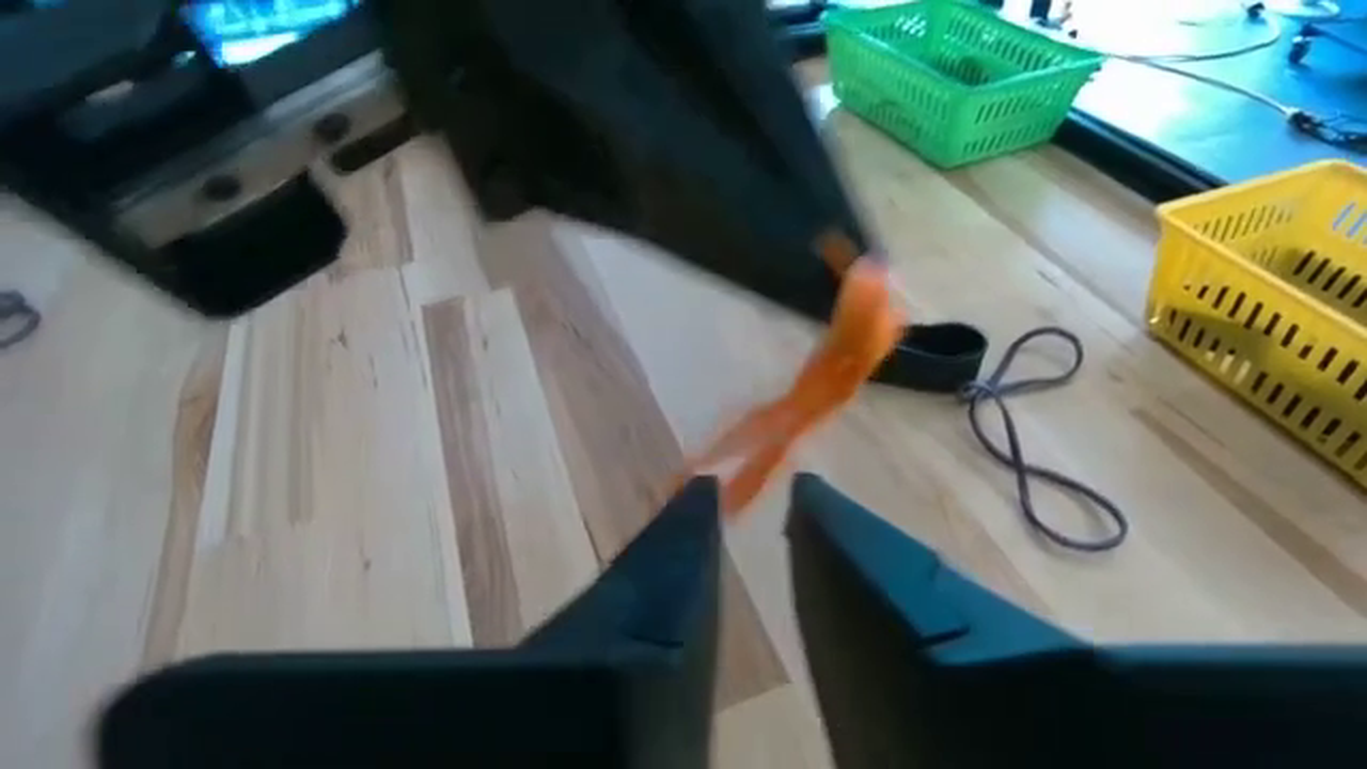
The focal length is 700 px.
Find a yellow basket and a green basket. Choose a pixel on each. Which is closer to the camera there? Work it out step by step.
Yellow basket: at (1261, 274), depth ≈ 25.5 cm
Green basket: at (943, 97), depth ≈ 39.9 cm
Depths: 25.5 < 39.9
Closer: yellow basket
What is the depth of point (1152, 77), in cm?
263.6
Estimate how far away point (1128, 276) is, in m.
0.35
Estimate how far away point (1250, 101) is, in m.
2.48
